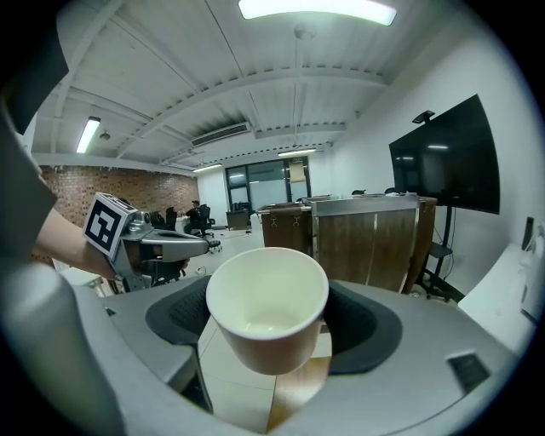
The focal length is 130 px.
### Pick the farther one: the point at column 213, row 278 or the point at column 344, row 179.
The point at column 344, row 179

### Camera distance of the point at column 229, row 213? A rough figure will do.
488 cm

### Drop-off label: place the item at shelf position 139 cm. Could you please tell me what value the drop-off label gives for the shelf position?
The drop-off label gives a shelf position of 139 cm.

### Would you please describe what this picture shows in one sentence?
A wide-angle view of an office-like room shows a pale cup held between the dark fingers of a gripper, with wooden furniture, a large black screen and a brick wall in the background.

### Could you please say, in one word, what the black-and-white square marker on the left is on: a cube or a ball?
Cube

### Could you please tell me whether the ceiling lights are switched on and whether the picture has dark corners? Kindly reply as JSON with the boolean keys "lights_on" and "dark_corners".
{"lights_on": true, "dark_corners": true}

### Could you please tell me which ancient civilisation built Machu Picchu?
The Inca

